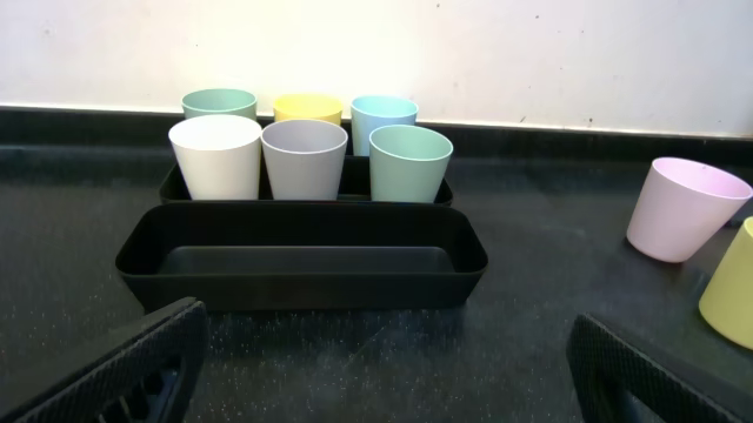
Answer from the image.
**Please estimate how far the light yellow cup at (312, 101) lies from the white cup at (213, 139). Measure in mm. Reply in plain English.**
The light yellow cup at (312, 101) and the white cup at (213, 139) sit about 127 millimetres from each other.

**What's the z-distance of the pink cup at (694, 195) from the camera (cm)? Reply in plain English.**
In this image, the depth of the pink cup at (694, 195) is roughly 32.2 centimetres.

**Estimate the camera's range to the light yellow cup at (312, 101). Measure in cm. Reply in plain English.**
Looking through the camera, the light yellow cup at (312, 101) is about 43.0 centimetres away.

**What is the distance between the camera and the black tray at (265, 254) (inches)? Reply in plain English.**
The depth of the black tray at (265, 254) is 12.9 inches.

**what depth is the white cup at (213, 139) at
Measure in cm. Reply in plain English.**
The depth of the white cup at (213, 139) is 35.1 centimetres.

